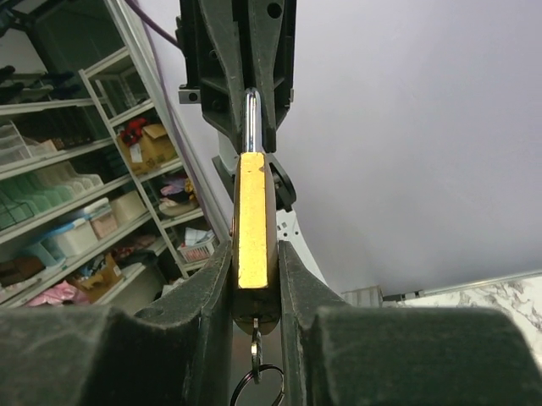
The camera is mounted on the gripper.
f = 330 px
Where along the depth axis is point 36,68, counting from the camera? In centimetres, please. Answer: ~251.9 cm.
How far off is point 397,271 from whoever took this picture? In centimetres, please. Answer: ~76.6 cm.
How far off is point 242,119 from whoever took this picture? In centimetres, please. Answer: ~16.0 cm.
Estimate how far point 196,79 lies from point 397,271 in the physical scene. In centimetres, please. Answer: ~68.3 cm.
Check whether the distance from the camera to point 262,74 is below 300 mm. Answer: Yes.
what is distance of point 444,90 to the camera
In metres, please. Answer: ~0.608 m.
